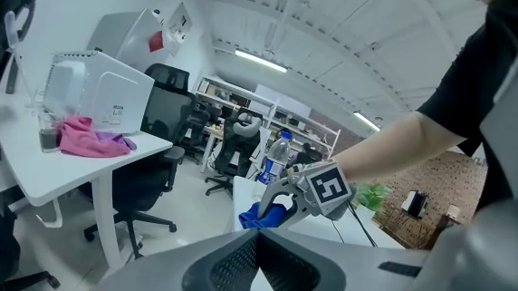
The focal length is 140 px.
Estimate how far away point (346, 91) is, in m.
2.931
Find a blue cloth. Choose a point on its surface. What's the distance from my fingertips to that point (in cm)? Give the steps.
Where the fingertips would meet: at (263, 219), depth ≈ 11.0 cm
Blue cloth: at (273, 218), depth ≈ 27.1 cm
Ahead = object depth - fingertip depth = 27.1 - 11.0 = 16.1 cm
Right of the fingertips ≈ 3.1 cm
Down from the fingertips ≈ 7.7 cm
Total distance = √(ahead² + right² + down²) = √(16.1² + 3.1² + 7.7²) = 18.1 cm
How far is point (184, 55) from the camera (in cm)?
168.0
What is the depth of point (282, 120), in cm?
359.0
